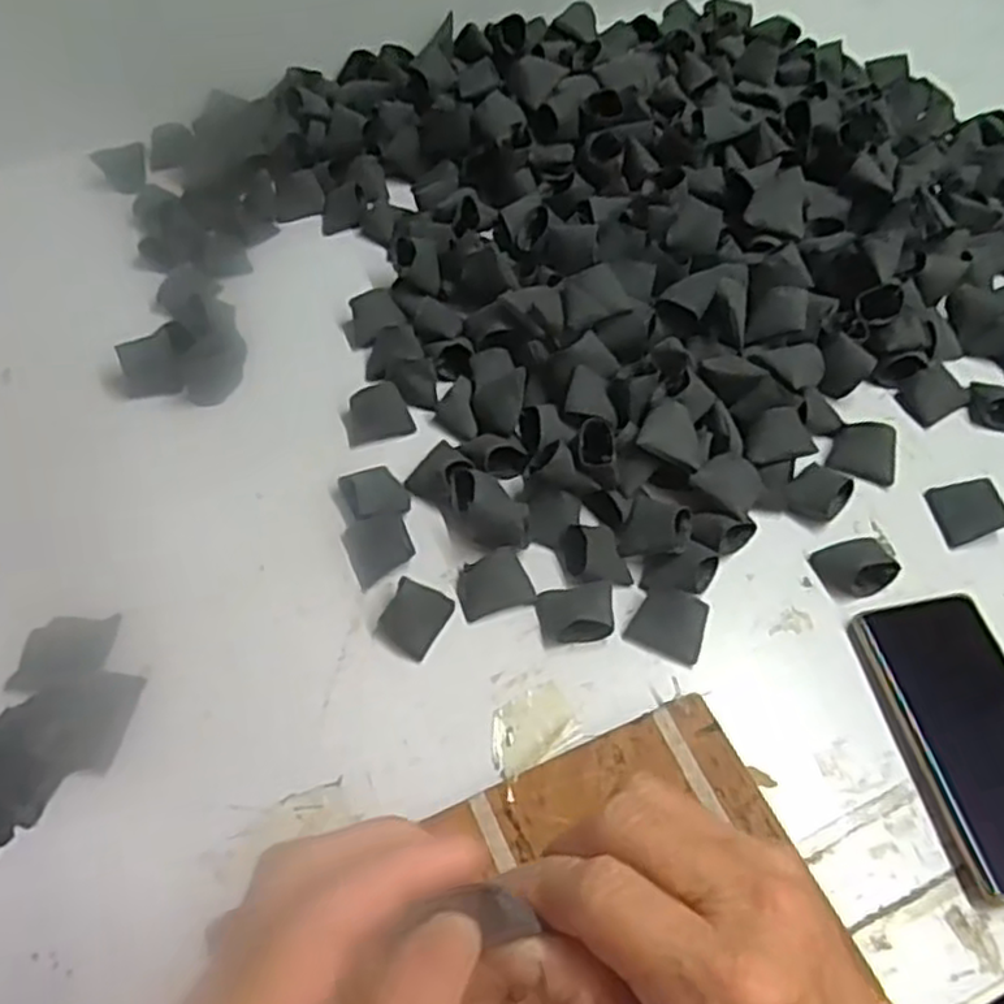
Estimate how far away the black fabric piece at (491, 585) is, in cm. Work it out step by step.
Edges: (458, 597), (527, 574)
Actual span ≈ 4.4 cm
Span in the image = √((527 − 458)² + (597 − 574)²) = 73 px
Focal length ≈ 850 px
Depth = focal length × actual span ÷ span in the image = 850 × 4.4 ÷ 73 = 51.2 cm
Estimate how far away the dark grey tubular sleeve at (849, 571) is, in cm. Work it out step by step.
Edges: (811, 567), (900, 567)
Actual span ≈ 5.4 cm
Span in the image = 900 − 811 = 89 px
Depth = focal length × actual span ÷ span in the image = 850 × 5.4 ÷ 89 = 51.6 cm
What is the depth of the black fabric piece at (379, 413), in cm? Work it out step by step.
Edges: (343, 421), (407, 405)
Actual span ≈ 4.6 cm
Span in the image = √((407 − 343)² + (421 − 405)²) = 66 px
Depth = focal length × actual span ÷ span in the image = 850 × 4.6 ÷ 66 = 59.2 cm
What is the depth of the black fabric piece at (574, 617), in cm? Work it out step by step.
Edges: (535, 612), (613, 612)
Actual span ≈ 4.5 cm
Span in the image = 613 − 535 = 78 px
Depth = focal length × actual span ÷ span in the image = 850 × 4.5 ÷ 78 = 49.0 cm
